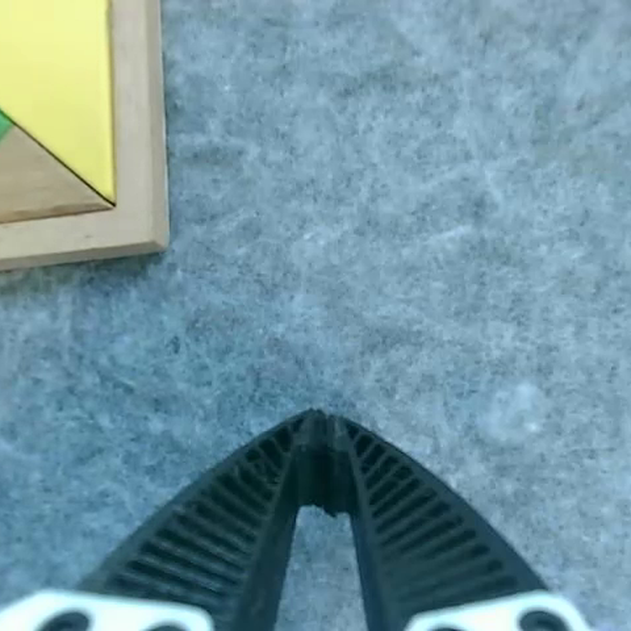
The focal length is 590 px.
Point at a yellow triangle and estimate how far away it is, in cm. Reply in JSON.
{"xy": [37, 55], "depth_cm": 14.9}
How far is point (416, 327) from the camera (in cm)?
13.9
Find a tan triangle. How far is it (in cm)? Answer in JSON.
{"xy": [20, 184], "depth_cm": 14.5}
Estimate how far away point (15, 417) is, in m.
0.14
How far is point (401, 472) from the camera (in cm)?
10.6
